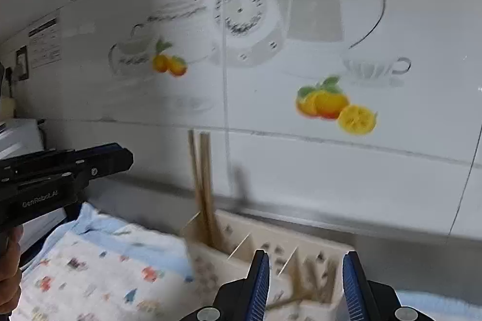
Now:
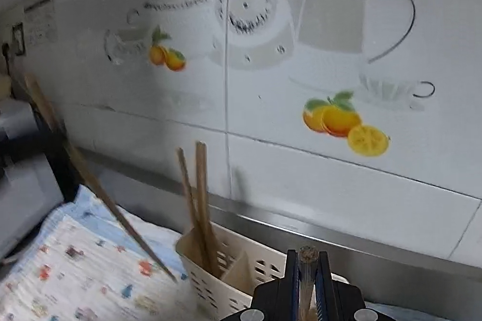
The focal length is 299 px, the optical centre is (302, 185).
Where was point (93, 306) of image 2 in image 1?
[95, 312]
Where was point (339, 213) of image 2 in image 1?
[337, 198]
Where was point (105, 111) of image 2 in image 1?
[108, 123]
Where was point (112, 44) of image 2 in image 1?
[117, 58]
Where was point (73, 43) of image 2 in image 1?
[79, 60]
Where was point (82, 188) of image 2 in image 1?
[85, 205]
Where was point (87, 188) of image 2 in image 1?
[90, 204]
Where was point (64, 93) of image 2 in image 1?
[68, 111]
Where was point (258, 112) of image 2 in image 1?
[255, 106]
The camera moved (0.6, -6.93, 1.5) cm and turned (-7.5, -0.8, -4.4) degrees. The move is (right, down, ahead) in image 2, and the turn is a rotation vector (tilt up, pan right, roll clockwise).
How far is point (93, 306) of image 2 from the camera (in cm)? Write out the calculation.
Same point in image 1: (95, 312)
Lens distortion: too large to triangulate
Depth by eye: about 36.1 cm
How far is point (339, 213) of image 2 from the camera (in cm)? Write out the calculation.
Same point in image 1: (337, 198)
Lens distortion: small
Corrected for the turn = (337, 198) rotated by (7.5, 0.8, 4.4) degrees = (342, 162)
Parallax in y = 162 - 213 = -51 px
Pixels from centre = 162 - 185 = -23 px
Depth = (focal length * move down - pixels from centre * move ahead) / parallax = (299 * (-6.93) - (-23) * 1.5) / (-51) = (-2072.07 - (-34.5)) / (-51) = -2037.57 / (-51) = 40.0 cm
